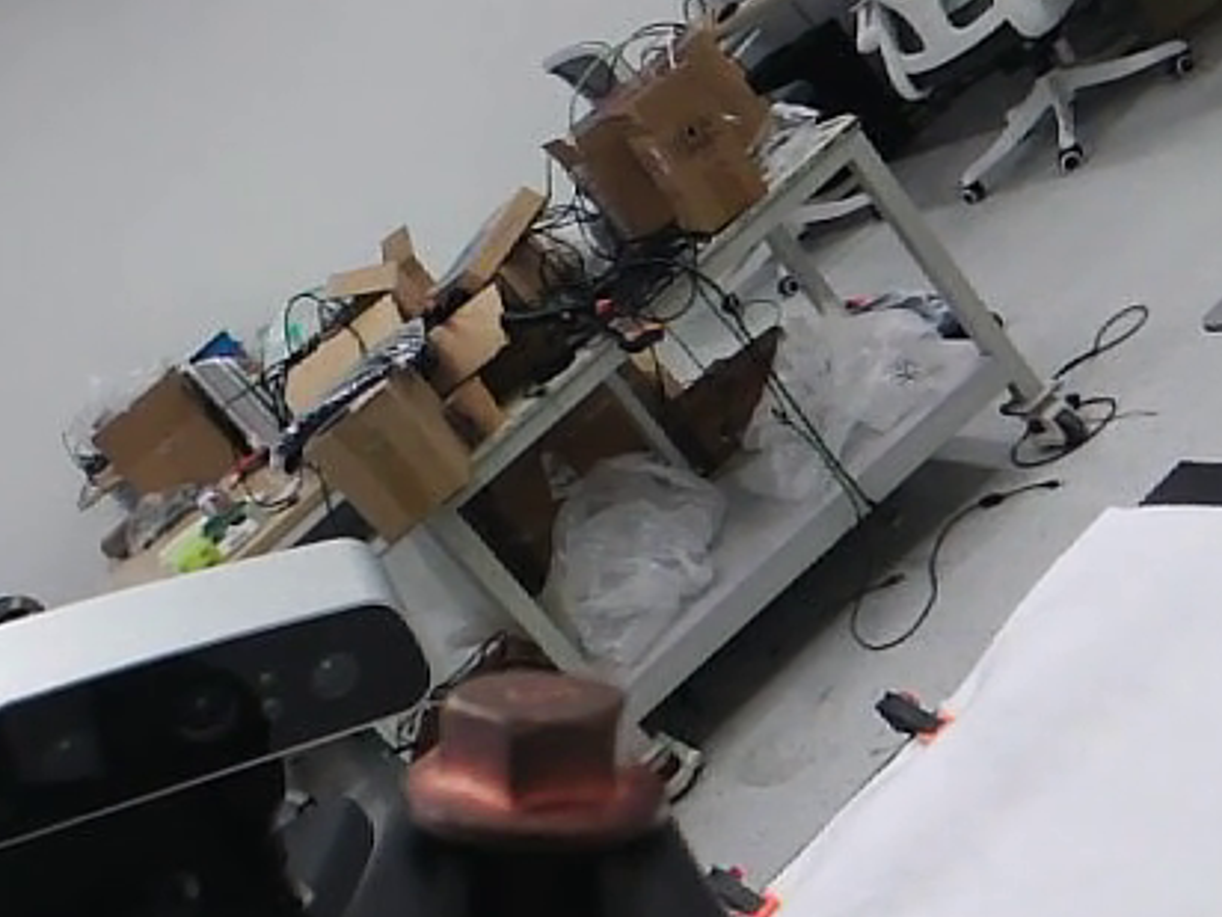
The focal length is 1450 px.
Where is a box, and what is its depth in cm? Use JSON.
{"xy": [395, 458], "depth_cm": 226.9}
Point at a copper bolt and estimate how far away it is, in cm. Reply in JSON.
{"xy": [520, 770], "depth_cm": 10.4}
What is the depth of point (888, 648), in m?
2.35
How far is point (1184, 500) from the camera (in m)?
0.76
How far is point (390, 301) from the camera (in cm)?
285.2
